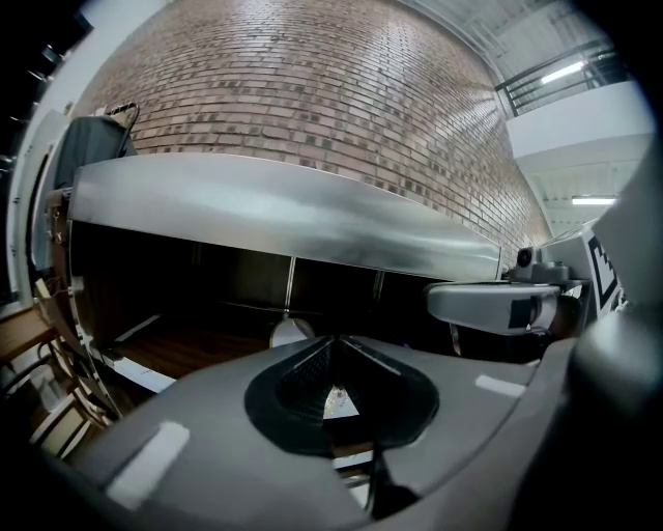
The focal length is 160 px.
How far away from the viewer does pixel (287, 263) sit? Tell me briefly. Close to 547 mm.
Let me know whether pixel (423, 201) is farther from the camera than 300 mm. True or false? true
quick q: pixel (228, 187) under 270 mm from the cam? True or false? true
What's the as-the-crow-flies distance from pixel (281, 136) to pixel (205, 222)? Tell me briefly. Estimated: 691 mm.
